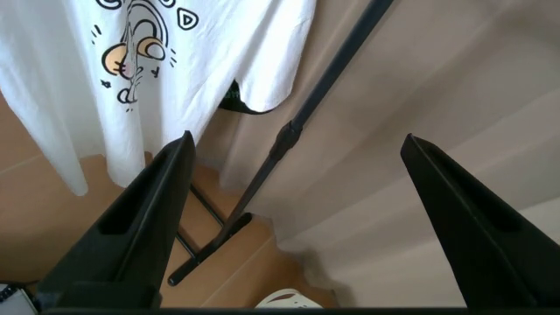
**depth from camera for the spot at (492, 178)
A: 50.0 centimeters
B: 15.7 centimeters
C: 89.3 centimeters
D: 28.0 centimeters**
A

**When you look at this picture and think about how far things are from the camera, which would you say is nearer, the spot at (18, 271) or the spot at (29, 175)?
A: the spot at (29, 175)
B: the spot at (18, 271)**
B

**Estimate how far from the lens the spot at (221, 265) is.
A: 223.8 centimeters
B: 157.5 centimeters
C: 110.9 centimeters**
C

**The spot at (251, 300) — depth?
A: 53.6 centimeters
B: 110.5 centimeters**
B

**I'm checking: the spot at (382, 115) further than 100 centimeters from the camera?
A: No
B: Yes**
A

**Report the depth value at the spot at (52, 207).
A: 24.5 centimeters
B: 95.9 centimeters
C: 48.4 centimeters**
B

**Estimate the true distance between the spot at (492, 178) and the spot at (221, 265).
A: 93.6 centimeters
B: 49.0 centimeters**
A

